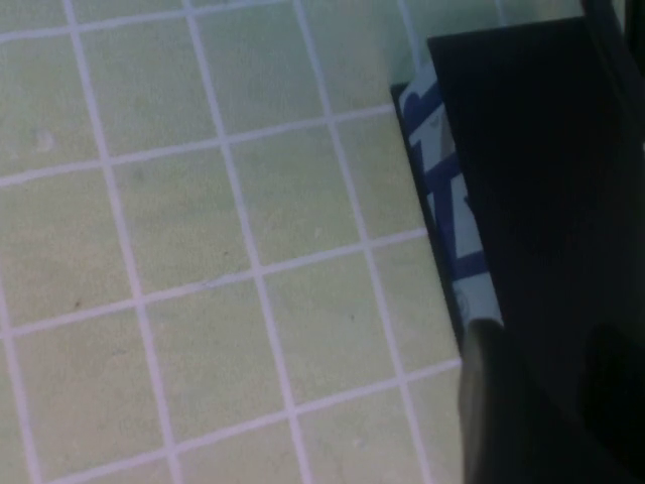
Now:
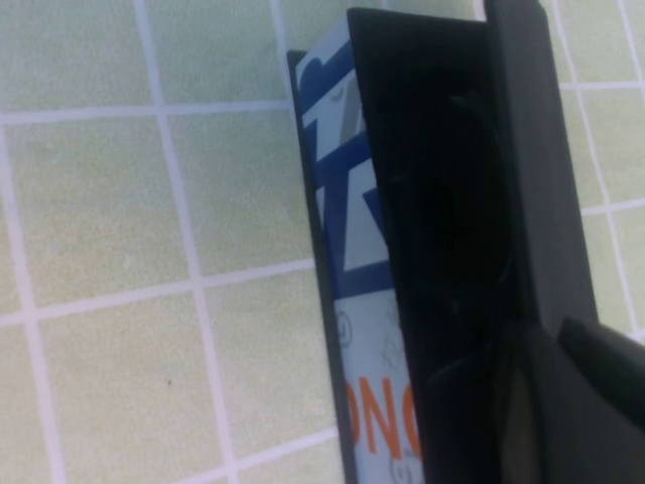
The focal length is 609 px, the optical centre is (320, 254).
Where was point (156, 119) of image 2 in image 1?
[327, 126]
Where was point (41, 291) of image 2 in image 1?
[263, 256]
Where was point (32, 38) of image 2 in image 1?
[239, 80]
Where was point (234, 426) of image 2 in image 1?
[401, 348]
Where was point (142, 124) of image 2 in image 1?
[317, 131]
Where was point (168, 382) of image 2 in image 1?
[352, 317]
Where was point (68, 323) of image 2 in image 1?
[281, 277]
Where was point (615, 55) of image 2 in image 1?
out of view
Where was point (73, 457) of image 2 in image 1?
[293, 368]
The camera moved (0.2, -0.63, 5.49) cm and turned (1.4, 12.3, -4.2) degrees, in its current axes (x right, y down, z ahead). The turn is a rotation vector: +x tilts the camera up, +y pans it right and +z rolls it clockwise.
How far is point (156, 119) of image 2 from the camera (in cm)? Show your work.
Match in image 1: (327, 126)
Lens distortion: small
Corrected for the turn = (327, 126) rotated by (-1.4, -12.3, 4.2) degrees = (204, 135)
Parallax in x = 204 − 156 = 48 px
Pixels from centre = 204 − 320 = -116 px
Depth = (focal length × move right − pixels from centre × move ahead) ÷ parallax = (609 × 0.2 − (-116) × 5.49) ÷ 48 = (121.8 − (-636.84)) ÷ 48 = 758.64 ÷ 48 = 15.8 cm
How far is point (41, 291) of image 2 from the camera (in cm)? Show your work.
Match in image 1: (263, 256)
Lens distortion: small
Corrected for the turn = (263, 256) rotated by (-1.4, -12.3, 4.2) degrees = (126, 262)
Parallax in x = 126 − 41 = 85 px
Pixels from centre = 126 − 320 = -194 px
Depth = (focal length × move right − pixels from centre × move ahead) ÷ parallax = (609 × 0.2 − (-194) × 5.49) ÷ 85 = (121.8 − (-1065.06)) ÷ 85 = 1186.86 ÷ 85 = 14.0 cm
